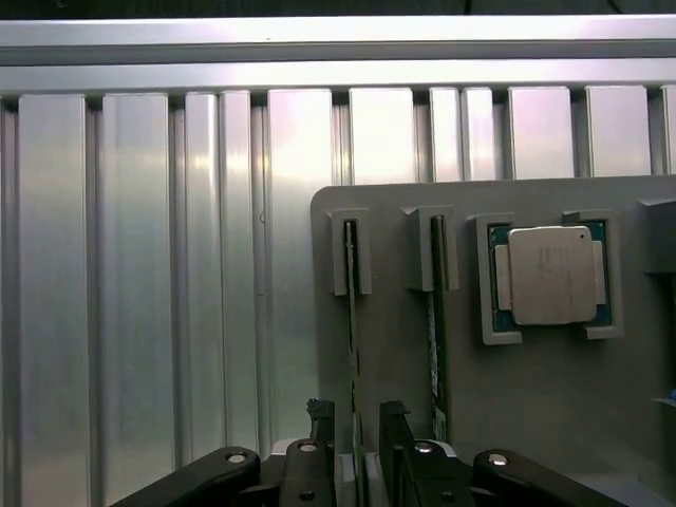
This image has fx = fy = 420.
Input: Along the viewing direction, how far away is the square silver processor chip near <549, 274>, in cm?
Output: It's 18.1 centimetres away.
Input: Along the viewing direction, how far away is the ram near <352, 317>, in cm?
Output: It's 17.1 centimetres away.
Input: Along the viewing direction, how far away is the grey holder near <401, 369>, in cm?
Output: It's 19.1 centimetres away.
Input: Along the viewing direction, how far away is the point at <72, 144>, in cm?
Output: It's 19.6 centimetres away.
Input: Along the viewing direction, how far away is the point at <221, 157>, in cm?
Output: It's 20.0 centimetres away.
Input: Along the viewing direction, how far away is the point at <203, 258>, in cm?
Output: It's 19.7 centimetres away.
